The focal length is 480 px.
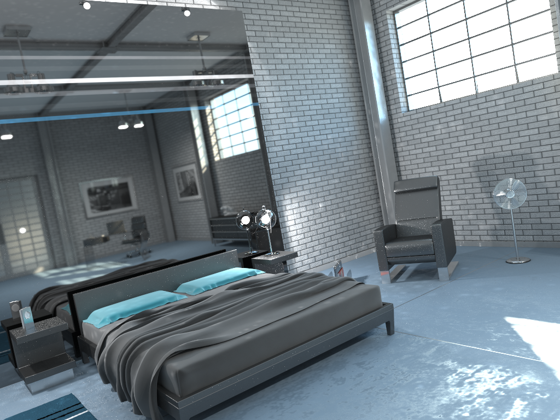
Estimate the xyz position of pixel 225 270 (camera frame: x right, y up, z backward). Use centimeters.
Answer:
(-60, -68, -537)

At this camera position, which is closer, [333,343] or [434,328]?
[333,343]

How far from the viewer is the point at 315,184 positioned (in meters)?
6.79

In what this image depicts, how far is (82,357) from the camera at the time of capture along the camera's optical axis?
180 inches

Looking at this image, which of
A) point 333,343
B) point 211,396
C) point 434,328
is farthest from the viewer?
point 434,328

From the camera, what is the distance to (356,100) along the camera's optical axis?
735cm

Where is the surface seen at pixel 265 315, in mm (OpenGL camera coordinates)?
(-107, -781, -3580)

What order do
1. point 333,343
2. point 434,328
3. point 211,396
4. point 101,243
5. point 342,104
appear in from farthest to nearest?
point 342,104 → point 101,243 → point 434,328 → point 333,343 → point 211,396

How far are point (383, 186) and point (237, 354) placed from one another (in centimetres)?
491

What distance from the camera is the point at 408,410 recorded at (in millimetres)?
2757

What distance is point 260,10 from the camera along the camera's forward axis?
6351mm

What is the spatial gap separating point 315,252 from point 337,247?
0.42 m

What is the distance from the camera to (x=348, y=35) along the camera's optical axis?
24.0 feet

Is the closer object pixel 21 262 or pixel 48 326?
pixel 48 326

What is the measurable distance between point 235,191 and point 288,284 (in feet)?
6.36

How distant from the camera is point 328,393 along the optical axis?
10.3 ft

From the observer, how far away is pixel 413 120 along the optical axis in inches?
278

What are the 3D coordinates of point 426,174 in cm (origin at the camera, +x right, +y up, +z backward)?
(213, 51, -706)

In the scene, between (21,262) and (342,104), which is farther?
(342,104)

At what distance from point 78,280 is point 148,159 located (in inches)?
56.4

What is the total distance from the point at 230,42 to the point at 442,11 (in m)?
2.97

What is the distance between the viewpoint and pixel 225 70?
5.82m

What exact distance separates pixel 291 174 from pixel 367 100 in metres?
1.83
